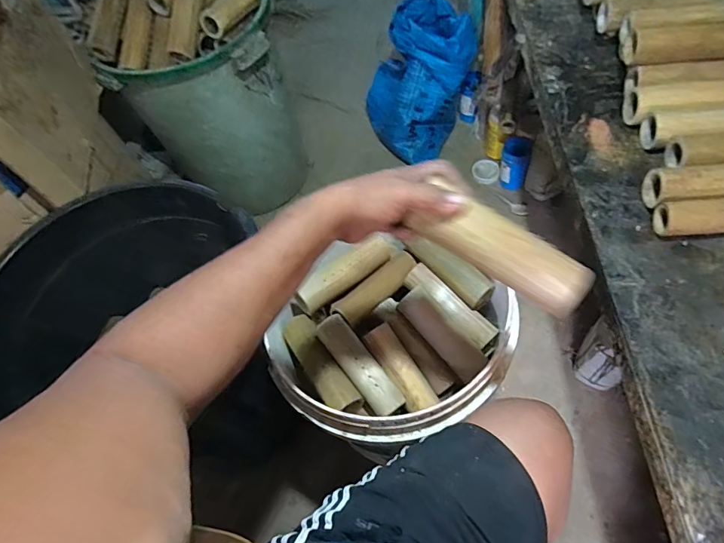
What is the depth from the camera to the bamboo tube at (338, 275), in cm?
74.2
